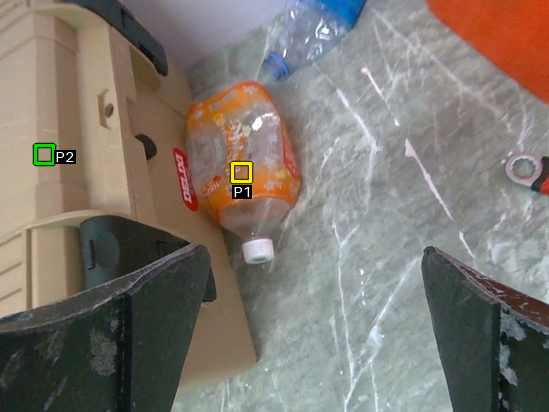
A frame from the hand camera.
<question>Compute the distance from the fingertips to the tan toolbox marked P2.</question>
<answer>0.217 m</answer>
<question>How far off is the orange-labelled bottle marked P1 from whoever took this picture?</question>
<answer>0.365 m</answer>
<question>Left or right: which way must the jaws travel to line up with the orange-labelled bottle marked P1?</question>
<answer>left</answer>
